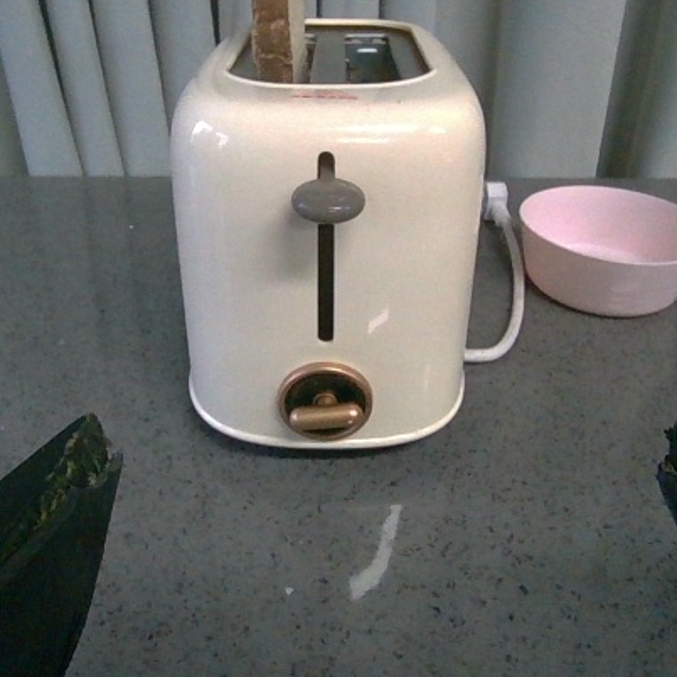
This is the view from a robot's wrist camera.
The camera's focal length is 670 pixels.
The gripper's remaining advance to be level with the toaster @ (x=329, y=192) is thirteen centimetres.
